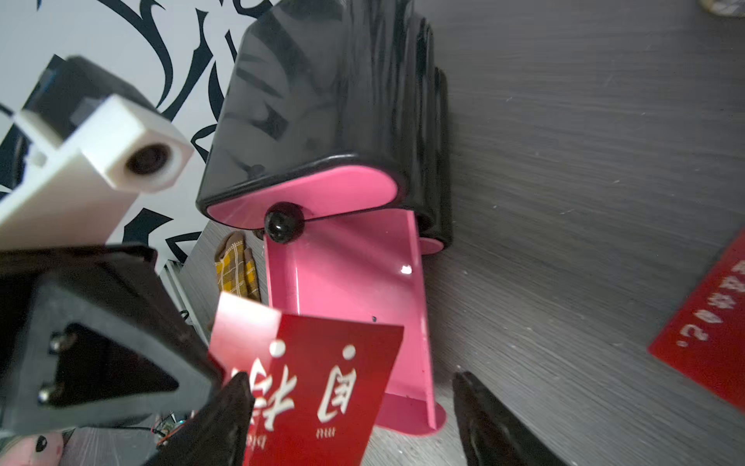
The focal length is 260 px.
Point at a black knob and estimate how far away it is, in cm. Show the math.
Pixel: (282, 221)
Edges: (264, 223), (305, 223)
Span in the image = 305 - 264 = 41 px
True span: about 2.9 cm
Depth = focal length * true span / span in the image = 260 * 2.9 / 41 = 18.4 cm
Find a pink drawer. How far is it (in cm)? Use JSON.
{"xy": [354, 273], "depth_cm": 26.2}
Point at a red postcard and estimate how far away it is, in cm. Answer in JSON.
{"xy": [322, 383], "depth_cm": 12.6}
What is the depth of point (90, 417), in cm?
11.6
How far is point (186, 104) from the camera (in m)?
0.516
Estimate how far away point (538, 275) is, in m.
0.231
